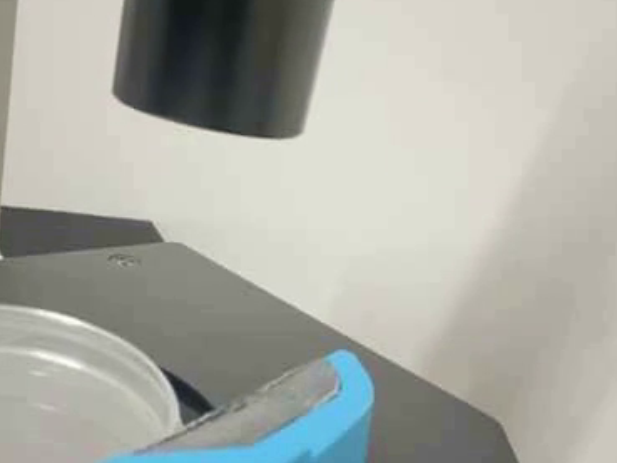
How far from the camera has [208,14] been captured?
0.156 metres

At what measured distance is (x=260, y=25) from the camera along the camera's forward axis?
15.8cm

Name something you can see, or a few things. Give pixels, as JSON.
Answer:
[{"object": "stage", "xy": [388, 435]}]

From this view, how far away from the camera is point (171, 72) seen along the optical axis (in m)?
0.159

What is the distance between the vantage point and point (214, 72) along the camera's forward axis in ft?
0.520
